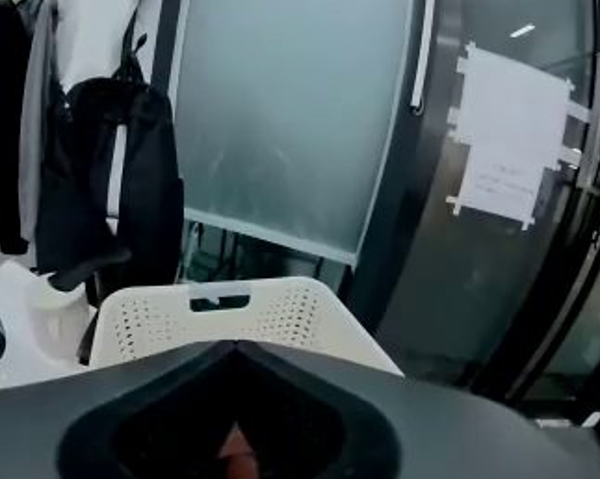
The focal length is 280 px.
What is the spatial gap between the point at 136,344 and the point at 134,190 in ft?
1.099

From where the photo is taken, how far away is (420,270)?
1.064m

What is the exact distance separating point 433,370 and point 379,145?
1040mm

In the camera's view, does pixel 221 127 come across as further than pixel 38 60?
Yes

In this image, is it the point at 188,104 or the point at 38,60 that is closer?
the point at 38,60

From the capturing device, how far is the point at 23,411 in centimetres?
3.7

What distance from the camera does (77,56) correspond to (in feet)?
1.450

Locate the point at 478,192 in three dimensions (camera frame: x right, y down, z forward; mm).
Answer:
(633, -149, 929)

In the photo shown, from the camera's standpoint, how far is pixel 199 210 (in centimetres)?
112.4

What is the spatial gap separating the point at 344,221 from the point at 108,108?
0.865 meters

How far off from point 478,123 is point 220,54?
0.954 meters

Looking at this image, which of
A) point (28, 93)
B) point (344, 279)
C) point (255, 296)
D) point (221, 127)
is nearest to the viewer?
point (255, 296)

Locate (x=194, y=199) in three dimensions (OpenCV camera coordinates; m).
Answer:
(-0.445, -0.165, 1.109)

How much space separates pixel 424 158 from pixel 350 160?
253 mm

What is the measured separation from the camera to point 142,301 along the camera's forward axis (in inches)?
10.45

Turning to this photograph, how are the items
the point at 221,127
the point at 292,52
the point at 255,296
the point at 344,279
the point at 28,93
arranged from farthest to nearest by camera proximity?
the point at 344,279
the point at 221,127
the point at 292,52
the point at 28,93
the point at 255,296

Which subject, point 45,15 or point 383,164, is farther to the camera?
point 383,164

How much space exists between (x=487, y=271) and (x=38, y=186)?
1.474 metres

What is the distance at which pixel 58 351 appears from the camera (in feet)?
0.924

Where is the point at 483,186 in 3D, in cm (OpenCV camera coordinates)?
(65.1, -16.7, 91.9)

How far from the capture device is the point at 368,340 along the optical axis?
0.279 metres

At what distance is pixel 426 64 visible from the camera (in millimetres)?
738

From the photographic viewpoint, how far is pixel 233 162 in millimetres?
1035
